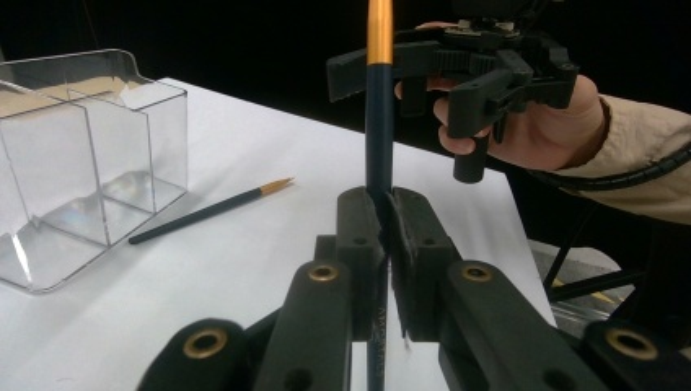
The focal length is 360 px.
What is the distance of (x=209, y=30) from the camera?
948 millimetres

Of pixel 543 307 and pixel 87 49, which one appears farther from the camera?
pixel 87 49

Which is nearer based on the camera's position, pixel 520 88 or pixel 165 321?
pixel 520 88

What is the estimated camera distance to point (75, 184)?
0.18 meters

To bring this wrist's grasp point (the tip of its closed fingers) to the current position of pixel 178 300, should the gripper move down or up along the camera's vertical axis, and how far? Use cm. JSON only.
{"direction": "down", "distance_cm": 5.3}

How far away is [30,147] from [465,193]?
0.37m

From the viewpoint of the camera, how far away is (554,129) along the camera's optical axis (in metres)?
0.24

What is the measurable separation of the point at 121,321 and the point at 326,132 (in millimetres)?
328

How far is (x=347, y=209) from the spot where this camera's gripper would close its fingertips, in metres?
0.04

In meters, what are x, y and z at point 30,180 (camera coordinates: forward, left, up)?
(0.159, 0.144, 0.007)

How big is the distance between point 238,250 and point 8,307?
12.0 cm

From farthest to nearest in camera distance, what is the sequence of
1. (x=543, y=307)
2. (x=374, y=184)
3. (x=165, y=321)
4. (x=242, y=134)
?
(x=242, y=134)
(x=543, y=307)
(x=165, y=321)
(x=374, y=184)

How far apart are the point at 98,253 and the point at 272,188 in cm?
14.0

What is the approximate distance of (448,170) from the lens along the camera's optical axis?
0.44 m

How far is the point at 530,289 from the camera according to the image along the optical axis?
0.922 ft

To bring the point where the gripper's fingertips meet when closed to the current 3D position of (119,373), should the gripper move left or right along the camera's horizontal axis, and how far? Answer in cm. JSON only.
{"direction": "left", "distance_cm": 11.5}

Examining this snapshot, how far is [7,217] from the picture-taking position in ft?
0.54

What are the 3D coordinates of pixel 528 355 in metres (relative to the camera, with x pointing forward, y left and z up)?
(0.041, -0.021, -0.019)

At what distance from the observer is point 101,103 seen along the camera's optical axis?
0.18m

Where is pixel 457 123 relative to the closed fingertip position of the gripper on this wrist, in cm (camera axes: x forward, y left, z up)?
(4.2, -3.9, 4.0)

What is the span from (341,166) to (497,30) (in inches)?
8.15

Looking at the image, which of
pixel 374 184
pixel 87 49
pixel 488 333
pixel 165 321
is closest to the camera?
pixel 488 333

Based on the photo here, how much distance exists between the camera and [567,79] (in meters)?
0.17

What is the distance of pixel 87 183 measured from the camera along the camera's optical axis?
19.0 cm

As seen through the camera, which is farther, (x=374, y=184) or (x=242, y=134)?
(x=242, y=134)

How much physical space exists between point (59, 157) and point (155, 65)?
1.09m

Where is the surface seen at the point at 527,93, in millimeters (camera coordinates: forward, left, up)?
(172, -89, 50)
